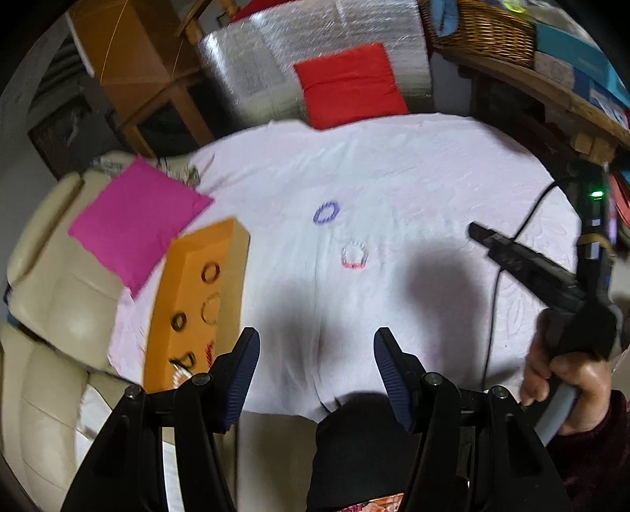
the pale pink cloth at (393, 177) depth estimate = 0.483 metres
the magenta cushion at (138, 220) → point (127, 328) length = 0.313 metres
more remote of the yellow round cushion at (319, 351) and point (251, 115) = yellow round cushion not found
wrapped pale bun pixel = not in the image
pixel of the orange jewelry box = (193, 303)
